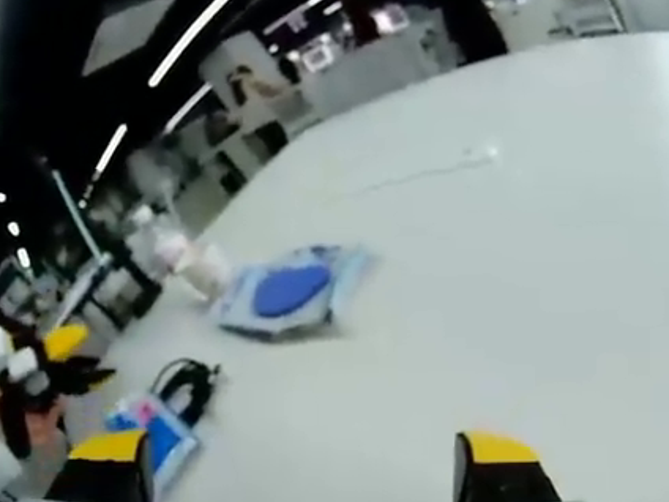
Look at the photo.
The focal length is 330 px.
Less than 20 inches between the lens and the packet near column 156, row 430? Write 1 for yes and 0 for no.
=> 1
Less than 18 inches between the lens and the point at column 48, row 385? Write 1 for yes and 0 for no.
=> 1
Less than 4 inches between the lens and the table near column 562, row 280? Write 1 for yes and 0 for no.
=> 0
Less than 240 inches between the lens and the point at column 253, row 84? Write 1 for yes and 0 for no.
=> 1
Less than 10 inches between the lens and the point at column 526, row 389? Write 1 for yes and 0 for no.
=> 1
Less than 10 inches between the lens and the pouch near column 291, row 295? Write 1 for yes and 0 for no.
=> 0
